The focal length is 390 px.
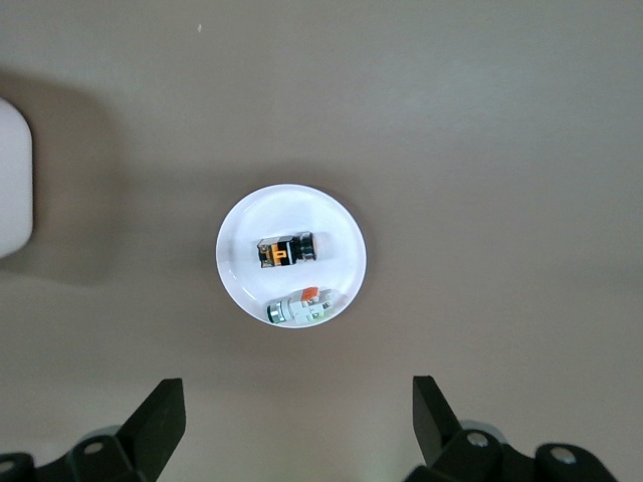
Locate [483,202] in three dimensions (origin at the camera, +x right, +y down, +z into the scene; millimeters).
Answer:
(186, -47, 452)

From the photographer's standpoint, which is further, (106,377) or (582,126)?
(106,377)

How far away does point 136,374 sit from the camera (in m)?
0.56

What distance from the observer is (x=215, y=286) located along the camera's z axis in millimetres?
511

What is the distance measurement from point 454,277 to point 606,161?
0.21m

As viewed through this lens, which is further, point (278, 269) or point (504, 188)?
point (278, 269)

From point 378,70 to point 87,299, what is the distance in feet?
1.58

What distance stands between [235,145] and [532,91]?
1.104 ft

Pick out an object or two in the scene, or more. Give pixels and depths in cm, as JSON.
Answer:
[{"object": "pink plate", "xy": [242, 282], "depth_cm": 49.8}]

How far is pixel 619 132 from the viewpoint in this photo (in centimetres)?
41.9

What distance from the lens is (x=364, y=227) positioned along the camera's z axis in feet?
1.55

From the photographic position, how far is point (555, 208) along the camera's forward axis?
44.6cm

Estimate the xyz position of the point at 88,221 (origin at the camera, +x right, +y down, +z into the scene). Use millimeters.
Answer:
(-305, -27, 501)

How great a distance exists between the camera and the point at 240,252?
1.603 ft

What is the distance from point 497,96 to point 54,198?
0.55 meters

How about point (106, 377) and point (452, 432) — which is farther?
point (106, 377)

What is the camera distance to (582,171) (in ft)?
1.42

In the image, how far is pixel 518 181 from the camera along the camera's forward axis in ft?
1.45
